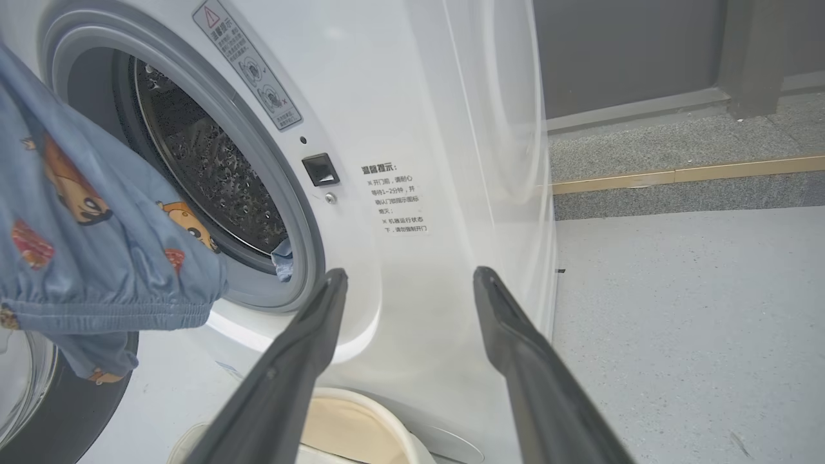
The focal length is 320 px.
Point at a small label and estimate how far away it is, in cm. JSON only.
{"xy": [396, 203], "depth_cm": 19.0}
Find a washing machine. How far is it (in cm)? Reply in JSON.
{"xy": [333, 118], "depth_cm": 17.3}
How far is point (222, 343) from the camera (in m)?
0.511
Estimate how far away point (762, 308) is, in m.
0.505
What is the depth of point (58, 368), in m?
0.368
